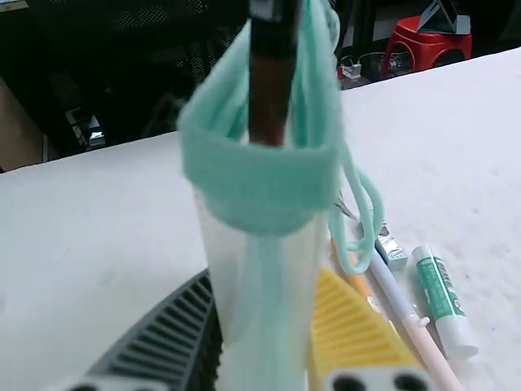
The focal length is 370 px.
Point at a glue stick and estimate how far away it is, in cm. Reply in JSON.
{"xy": [458, 341], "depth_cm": 22.8}
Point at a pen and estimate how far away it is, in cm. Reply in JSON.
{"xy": [436, 364], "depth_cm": 23.0}
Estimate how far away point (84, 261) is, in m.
0.321
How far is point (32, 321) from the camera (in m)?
0.279
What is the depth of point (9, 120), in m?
1.039
